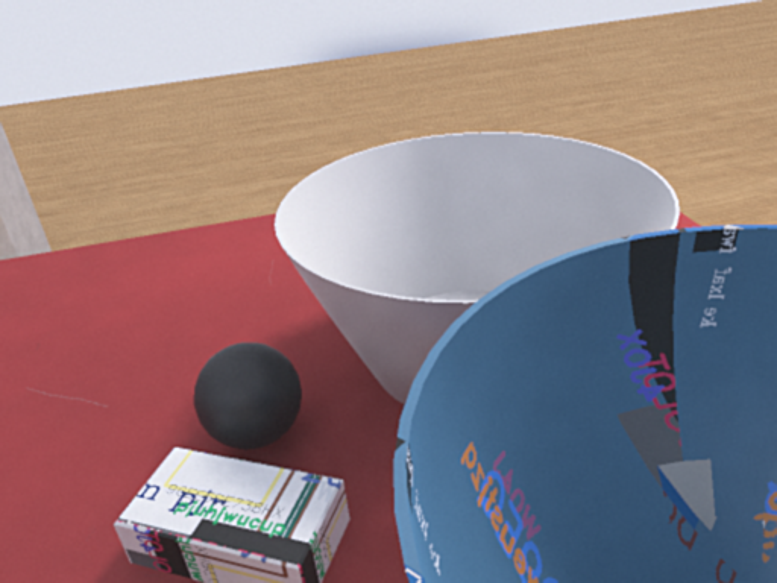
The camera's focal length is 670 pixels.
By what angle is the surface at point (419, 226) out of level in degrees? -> Approx. 68 degrees.
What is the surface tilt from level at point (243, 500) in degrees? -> Approx. 0 degrees.
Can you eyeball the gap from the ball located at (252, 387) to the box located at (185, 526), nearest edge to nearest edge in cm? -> Approx. 1.0 cm.
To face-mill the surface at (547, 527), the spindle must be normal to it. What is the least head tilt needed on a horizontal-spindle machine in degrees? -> Approx. 32 degrees.
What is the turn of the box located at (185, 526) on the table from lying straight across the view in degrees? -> Approx. 18 degrees.
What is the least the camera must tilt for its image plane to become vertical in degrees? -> Approx. 31 degrees.
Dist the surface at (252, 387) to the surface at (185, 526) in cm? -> Approx. 5.1 cm.
